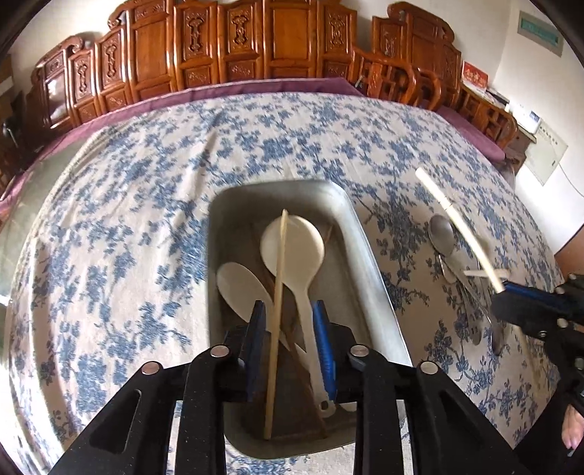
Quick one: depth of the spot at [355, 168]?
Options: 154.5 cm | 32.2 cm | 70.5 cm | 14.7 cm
32.2 cm
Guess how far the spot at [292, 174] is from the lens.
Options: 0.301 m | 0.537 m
0.301 m
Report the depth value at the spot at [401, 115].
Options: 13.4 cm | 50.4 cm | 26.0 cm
50.4 cm
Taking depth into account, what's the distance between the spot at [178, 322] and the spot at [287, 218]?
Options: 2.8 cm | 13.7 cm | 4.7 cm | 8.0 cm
13.7 cm
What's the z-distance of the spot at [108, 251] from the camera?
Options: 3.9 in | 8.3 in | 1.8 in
8.3 in
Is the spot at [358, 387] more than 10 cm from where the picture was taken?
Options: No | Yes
No
